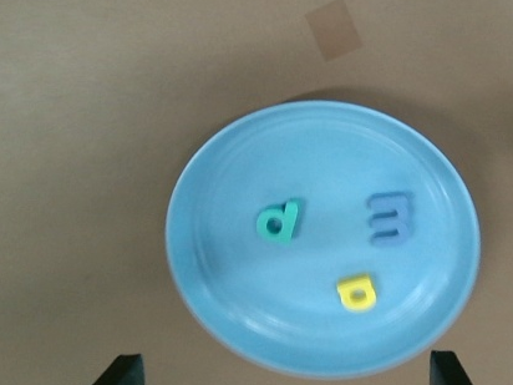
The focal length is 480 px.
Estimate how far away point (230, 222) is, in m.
0.322
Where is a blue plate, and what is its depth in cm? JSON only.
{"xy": [323, 229], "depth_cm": 32.3}
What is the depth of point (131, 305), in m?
0.362
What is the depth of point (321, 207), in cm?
31.7
